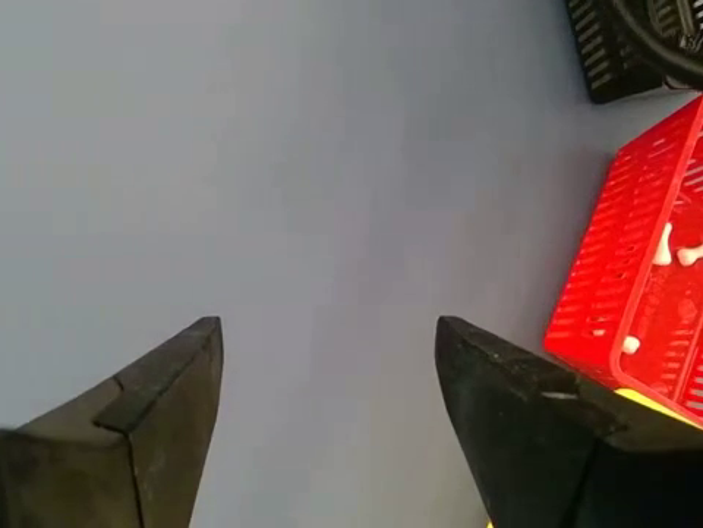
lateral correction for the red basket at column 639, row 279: right
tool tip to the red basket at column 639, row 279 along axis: 8.6 centimetres
